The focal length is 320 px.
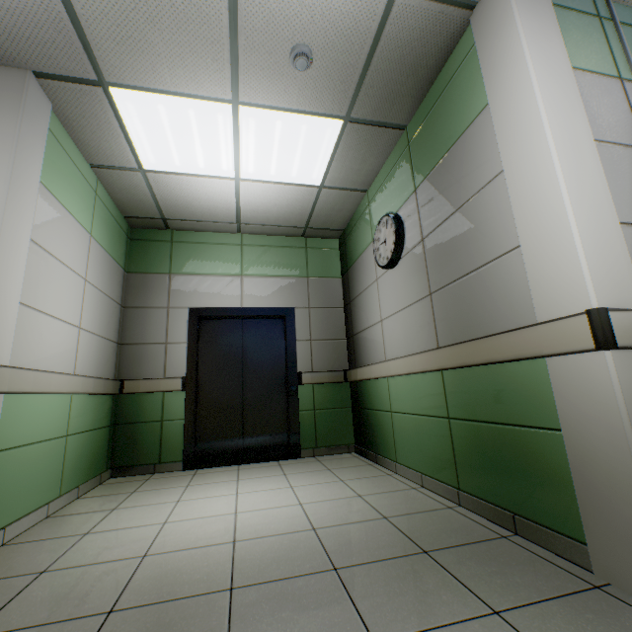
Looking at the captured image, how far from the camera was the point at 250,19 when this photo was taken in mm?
2098

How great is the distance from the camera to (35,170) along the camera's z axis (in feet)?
7.84

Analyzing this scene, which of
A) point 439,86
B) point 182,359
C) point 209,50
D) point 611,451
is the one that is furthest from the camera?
point 182,359

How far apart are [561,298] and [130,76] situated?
10.7 feet

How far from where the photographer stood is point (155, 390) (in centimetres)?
406

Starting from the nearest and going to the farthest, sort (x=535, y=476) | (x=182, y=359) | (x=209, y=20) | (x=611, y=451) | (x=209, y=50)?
1. (x=611, y=451)
2. (x=535, y=476)
3. (x=209, y=20)
4. (x=209, y=50)
5. (x=182, y=359)

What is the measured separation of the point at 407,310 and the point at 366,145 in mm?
1749

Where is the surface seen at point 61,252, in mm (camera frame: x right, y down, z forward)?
(-2247, -563, 2793)

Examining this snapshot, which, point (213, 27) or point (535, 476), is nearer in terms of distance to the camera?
point (535, 476)

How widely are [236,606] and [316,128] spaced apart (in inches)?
136

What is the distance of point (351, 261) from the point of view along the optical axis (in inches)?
182

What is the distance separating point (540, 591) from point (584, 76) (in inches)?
105

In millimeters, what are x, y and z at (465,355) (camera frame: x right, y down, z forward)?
(1030, 275, 2176)

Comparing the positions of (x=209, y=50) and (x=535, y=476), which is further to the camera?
(x=209, y=50)

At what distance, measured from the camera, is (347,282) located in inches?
189

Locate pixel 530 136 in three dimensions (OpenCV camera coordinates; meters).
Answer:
(1.16, -0.97, 1.71)

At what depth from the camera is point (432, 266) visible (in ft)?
8.69

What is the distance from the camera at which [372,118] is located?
9.58 feet

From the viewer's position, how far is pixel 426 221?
2.73 meters

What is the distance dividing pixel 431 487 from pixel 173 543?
1971 mm

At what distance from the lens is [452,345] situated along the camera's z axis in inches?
90.9

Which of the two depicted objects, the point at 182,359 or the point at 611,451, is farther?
the point at 182,359

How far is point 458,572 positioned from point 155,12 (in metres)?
3.63
